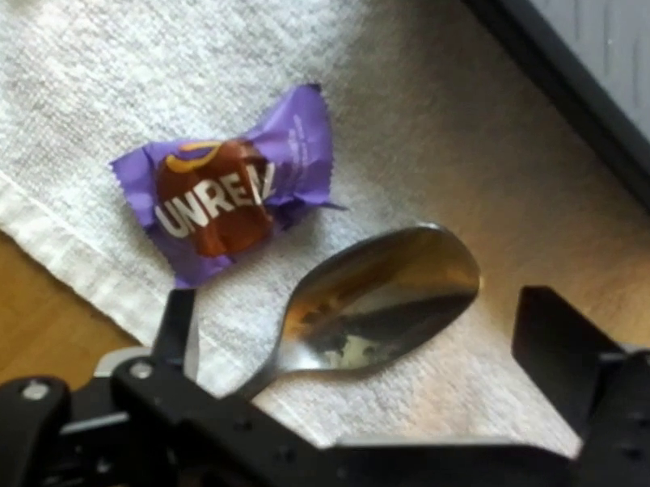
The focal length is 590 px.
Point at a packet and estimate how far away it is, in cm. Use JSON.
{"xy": [230, 191], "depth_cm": 16.3}
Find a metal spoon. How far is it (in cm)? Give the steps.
Location: (375, 303)
Endpoints: (258, 369), (466, 248)
Apparent size = sqrt((466 - 258)^2 + (369 - 248)^2) = 241 px
True size: about 7.6 cm
Depth = focal length * true size / apparent size = 590 * 7.6 / 241 = 18.6 cm
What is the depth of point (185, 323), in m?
0.136
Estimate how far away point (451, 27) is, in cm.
17.4
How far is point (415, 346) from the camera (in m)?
0.175
